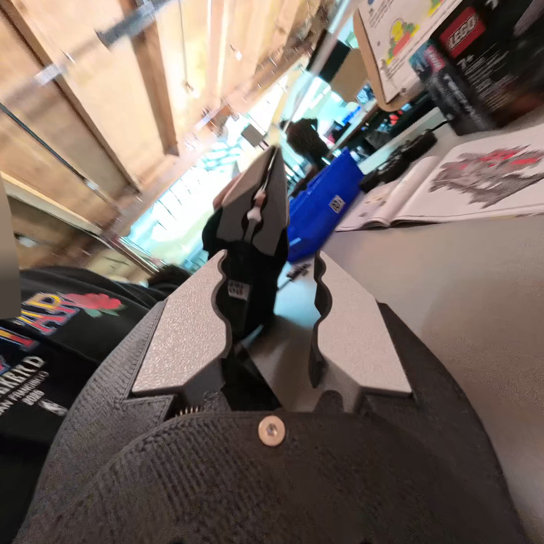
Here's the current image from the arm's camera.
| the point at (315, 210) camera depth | 21in |
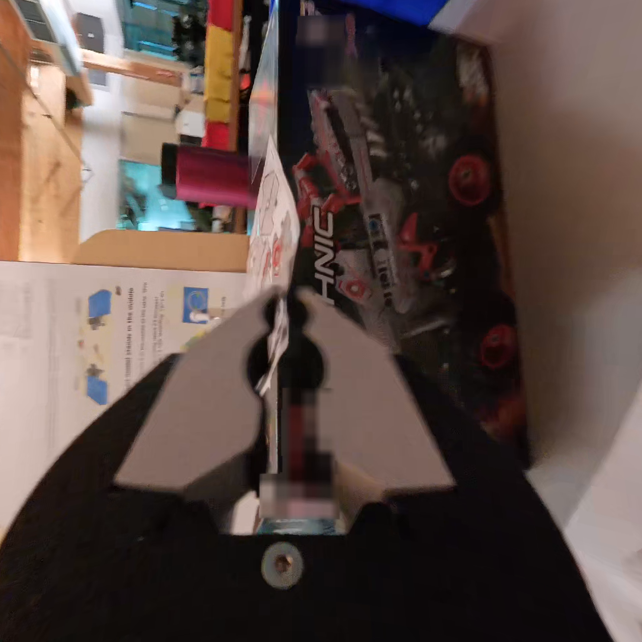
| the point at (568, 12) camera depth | 8in |
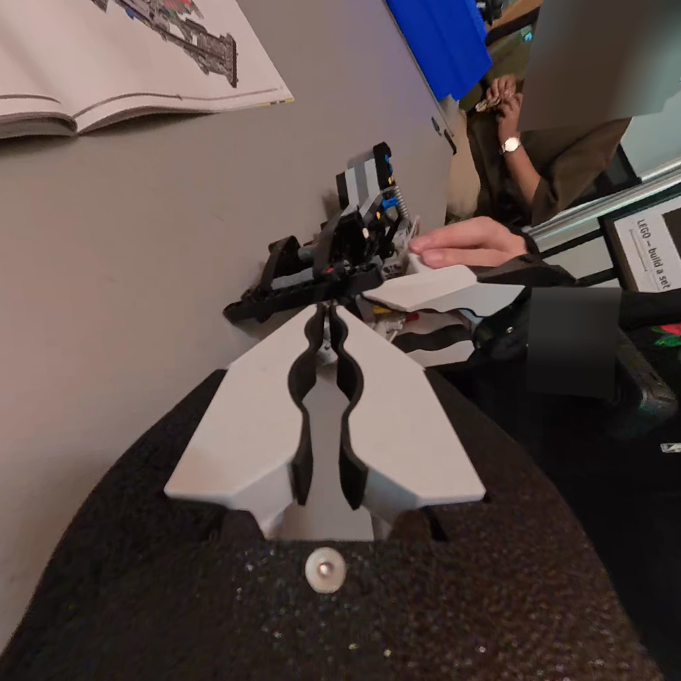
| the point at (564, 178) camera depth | 43in |
